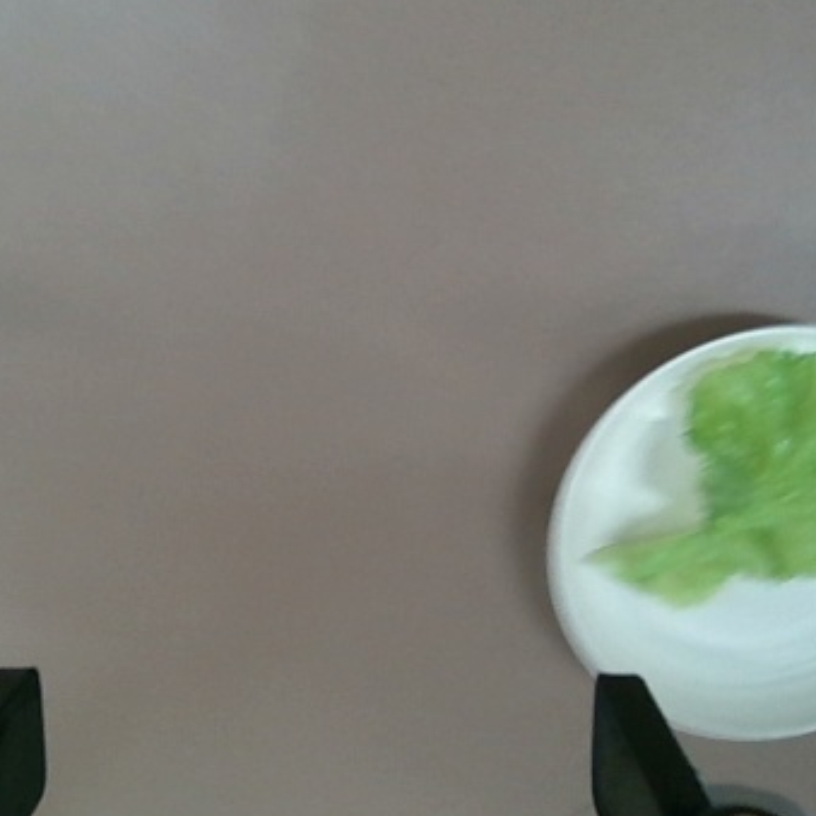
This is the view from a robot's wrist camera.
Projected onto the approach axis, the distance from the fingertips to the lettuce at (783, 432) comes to 311 mm.
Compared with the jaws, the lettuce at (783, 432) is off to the right.
